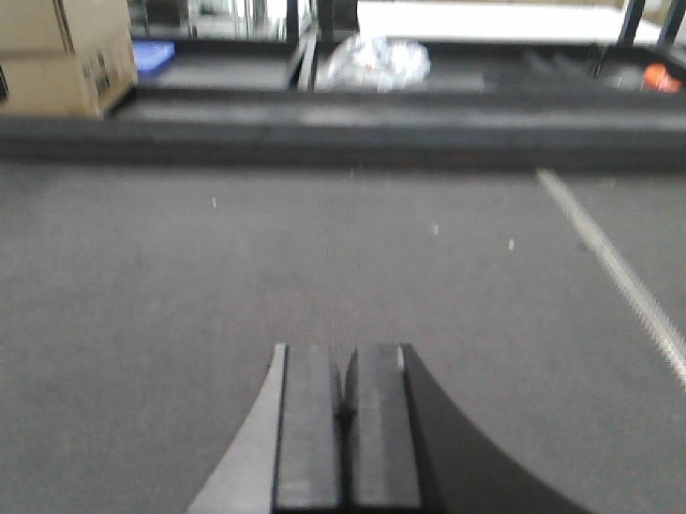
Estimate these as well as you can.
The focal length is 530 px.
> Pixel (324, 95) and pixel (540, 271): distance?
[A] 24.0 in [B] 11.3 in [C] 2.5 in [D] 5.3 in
A
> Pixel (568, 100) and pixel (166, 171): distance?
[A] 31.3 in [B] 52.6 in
A
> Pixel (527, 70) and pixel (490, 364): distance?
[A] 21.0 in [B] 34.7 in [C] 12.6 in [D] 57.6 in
D
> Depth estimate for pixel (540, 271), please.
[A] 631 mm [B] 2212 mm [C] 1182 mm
A
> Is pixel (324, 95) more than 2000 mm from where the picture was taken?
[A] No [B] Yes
A
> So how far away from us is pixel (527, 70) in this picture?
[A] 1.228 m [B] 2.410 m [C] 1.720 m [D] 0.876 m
C
